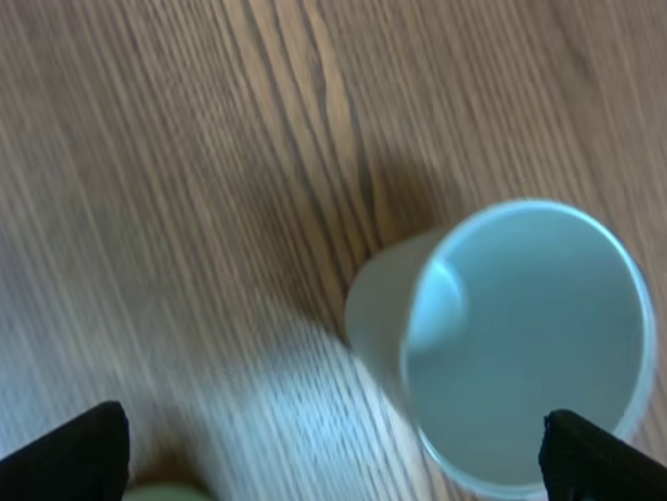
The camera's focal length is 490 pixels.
Going straight from the point at [459, 388] to the pale cup at [524, 352] covers 1.1 inches.
The picture puts the point at [459, 388] at a depth of 7.1 inches.
Of the point at [655, 11] and the point at [283, 358], the more distant from the viewpoint is the point at [655, 11].
